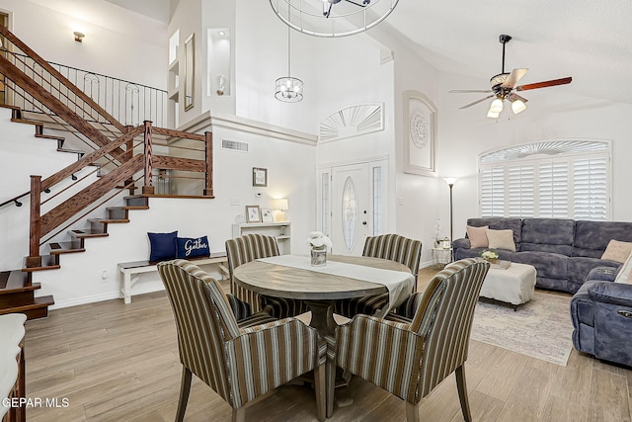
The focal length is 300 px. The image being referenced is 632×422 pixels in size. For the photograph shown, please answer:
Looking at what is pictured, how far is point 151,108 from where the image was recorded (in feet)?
24.7

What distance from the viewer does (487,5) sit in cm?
313

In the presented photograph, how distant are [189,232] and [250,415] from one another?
11.8 ft

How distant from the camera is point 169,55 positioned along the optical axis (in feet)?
22.8

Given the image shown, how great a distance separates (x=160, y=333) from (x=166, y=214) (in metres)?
2.14

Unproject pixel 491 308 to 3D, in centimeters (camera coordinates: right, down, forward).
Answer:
(211, 118, 366)

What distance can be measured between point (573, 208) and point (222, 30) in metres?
6.92

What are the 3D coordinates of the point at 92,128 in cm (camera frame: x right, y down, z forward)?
(-350, -128, 476)

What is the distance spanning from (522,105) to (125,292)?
5617 millimetres

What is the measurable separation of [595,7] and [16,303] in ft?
20.3

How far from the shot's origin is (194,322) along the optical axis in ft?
4.75

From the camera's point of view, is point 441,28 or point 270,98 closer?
point 441,28

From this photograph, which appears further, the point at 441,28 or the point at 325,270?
the point at 441,28

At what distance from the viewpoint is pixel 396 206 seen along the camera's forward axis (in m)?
5.66

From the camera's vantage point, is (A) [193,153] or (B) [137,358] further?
(A) [193,153]

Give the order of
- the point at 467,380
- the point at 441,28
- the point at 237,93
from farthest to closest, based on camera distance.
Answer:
1. the point at 237,93
2. the point at 441,28
3. the point at 467,380

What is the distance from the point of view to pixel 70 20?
6508 mm

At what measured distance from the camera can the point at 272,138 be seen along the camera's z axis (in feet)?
19.8

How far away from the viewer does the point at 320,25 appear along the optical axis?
634 centimetres

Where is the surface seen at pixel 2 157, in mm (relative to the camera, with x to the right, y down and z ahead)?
(-4295, -731, 4168)

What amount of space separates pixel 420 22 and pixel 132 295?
5.50 metres

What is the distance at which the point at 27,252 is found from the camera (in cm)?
432

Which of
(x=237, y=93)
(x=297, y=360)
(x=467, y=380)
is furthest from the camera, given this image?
(x=237, y=93)
